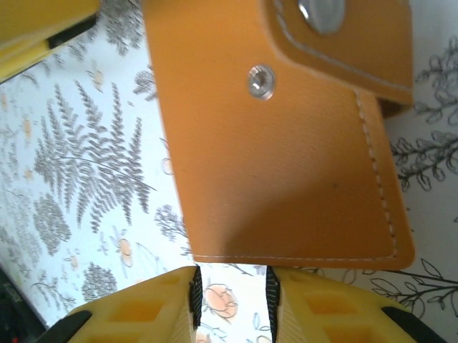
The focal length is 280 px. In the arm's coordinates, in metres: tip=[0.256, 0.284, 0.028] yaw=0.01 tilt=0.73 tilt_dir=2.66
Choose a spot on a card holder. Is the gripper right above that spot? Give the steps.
Card holder: pixel (286, 179)
Spot straight below the gripper: (238, 274)
Error right in the image ≈ 0.019 m
Error up in the image ≈ 0.036 m
Image right, in the arm's axes = (cos(yaw), sin(yaw)) = (cos(0.01), sin(0.01)) = (1.000, 0.010)
Image up, in the arm's axes = (-sin(yaw), cos(yaw)) = (-0.010, 1.000)
Move = error right × image right + error up × image up = 0.019 × (1.000, 0.010) + 0.036 × (-0.010, 1.000) = (0.019, 0.036) m
Goal = tip + move = (0.256, 0.284) + (0.019, 0.036) = (0.275, 0.320) m
Length of the move = √(0.019² + 0.036²) = 0.041 m
Lined up (within 0.02 m)? 0.041 ≥ 0.02, so no
